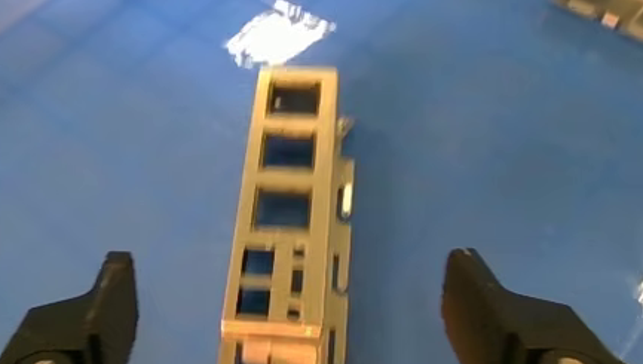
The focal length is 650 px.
The spot at pixel x=180, y=269 appears at a camera distance of 21 cm.
Given the spot at pixel x=18, y=199 and the spot at pixel x=389, y=63, the farther one from the lens is the spot at pixel x=389, y=63.
The spot at pixel x=539, y=124 has a depth from the camera of 25 cm.
The camera is separated from the spot at pixel x=458, y=49 by 27 cm.
The spot at pixel x=132, y=106 lies at roughly 25 cm from the camera.
The camera is separated from the spot at pixel x=548, y=20 by 28 cm.
A straight line from the spot at pixel x=458, y=49 to the spot at pixel x=132, y=106 would be 13 cm long.
